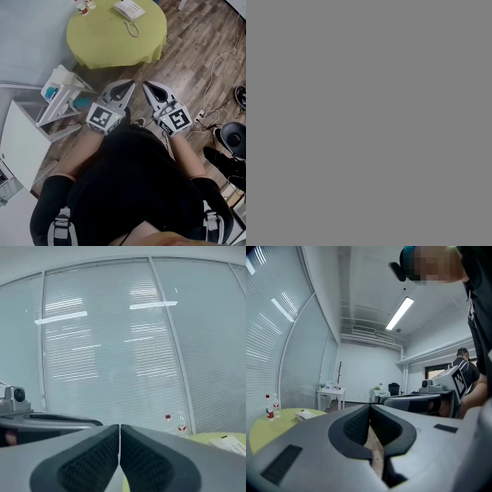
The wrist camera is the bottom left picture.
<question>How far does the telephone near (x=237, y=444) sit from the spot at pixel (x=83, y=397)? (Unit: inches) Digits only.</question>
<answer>40.3</answer>
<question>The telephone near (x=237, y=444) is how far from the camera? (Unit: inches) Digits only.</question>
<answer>23.0</answer>
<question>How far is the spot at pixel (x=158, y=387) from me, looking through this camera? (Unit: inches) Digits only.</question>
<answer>42.6</answer>
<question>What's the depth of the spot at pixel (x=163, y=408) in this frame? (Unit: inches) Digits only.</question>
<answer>42.1</answer>
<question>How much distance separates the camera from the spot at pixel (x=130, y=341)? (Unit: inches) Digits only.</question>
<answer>43.4</answer>
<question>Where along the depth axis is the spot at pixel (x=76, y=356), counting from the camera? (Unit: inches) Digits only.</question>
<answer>41.9</answer>
